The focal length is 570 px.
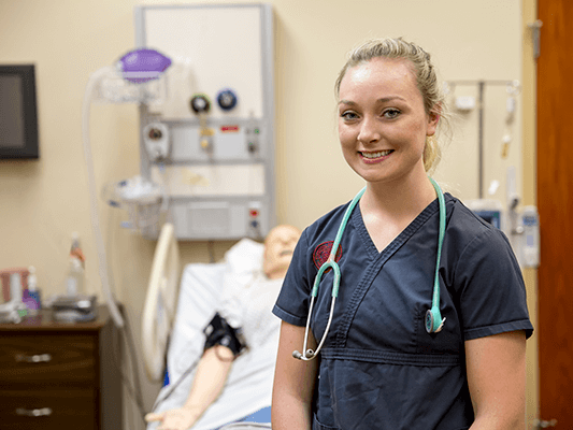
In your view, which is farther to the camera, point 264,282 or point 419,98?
point 264,282

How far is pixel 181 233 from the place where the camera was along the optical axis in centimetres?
270

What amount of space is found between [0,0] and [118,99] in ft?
2.92

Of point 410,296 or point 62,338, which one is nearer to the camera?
point 410,296

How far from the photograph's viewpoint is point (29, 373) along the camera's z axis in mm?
2407

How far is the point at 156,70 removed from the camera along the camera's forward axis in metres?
2.41

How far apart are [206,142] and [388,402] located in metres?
1.97

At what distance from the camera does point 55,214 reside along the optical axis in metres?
2.82

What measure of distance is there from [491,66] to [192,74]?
140cm

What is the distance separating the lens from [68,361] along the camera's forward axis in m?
2.41

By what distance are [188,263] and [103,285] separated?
0.45 metres

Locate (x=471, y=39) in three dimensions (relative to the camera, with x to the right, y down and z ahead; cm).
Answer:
(87, -83, 267)

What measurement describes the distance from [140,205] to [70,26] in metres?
0.96

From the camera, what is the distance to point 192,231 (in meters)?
2.69

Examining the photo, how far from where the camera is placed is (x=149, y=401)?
9.38 feet

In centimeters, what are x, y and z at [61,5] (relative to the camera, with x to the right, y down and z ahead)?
(-109, -102, 276)

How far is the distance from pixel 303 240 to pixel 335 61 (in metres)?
1.92

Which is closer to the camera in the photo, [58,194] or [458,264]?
[458,264]

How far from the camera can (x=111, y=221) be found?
284 centimetres

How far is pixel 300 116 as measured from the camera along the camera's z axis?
9.06 feet

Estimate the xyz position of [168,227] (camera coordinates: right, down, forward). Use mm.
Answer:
(-532, 56, 2551)
